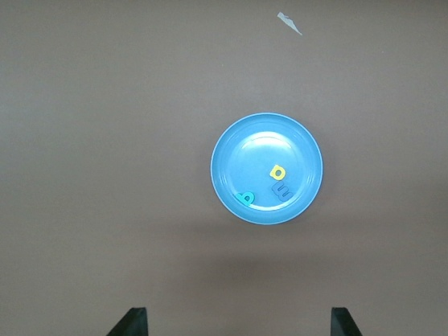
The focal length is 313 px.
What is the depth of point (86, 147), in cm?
57.3
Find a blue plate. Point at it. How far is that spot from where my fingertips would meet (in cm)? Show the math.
Where the fingertips would meet: pixel (240, 314), depth ≈ 16.4 cm
Blue plate: pixel (257, 149), depth ≈ 56.2 cm
Forward = object depth − fingertip depth = 56.2 − 16.4 = 39.8 cm
Right of the fingertips ≈ 0.7 cm
Down from the fingertips ≈ -14.8 cm
Total distance = √(forward² + right² + down²) = √(39.8² + 0.7² + (-14.8)²) = 42.5 cm
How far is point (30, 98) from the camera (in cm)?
56.3
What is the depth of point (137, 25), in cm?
54.3
